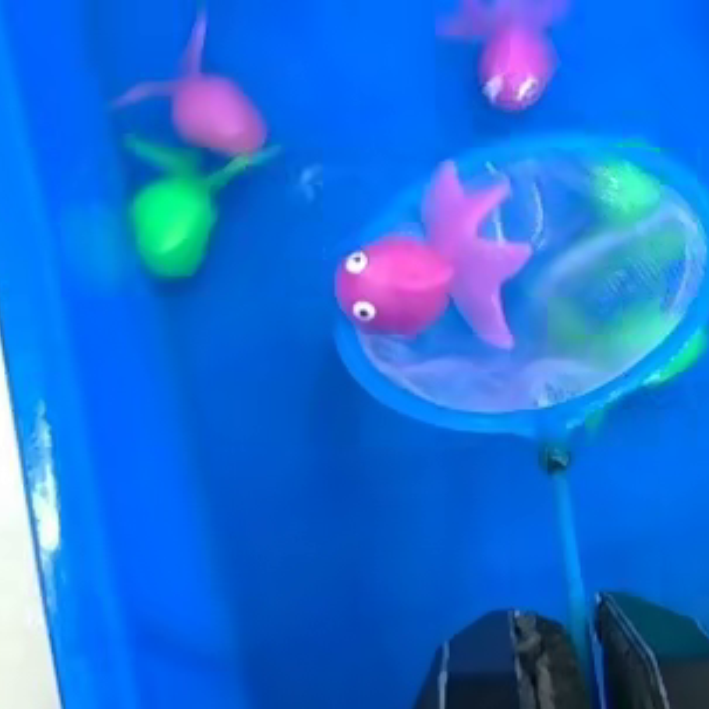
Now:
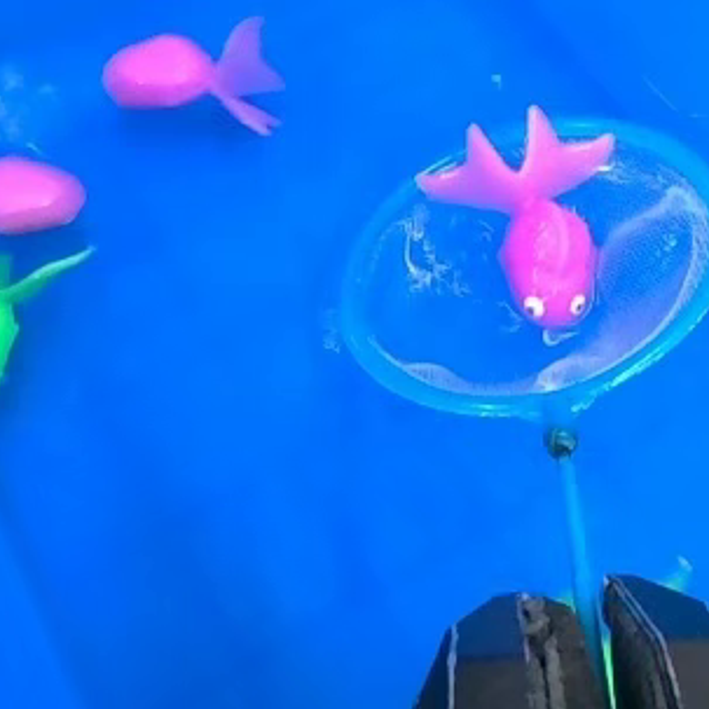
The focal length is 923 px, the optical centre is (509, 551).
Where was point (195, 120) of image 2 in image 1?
out of view
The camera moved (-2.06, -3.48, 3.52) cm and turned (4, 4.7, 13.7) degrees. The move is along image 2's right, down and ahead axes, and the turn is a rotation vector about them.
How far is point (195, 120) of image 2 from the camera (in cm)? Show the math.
Match in image 1: out of view, so can't triangulate
Depth by eye: about 22.6 cm
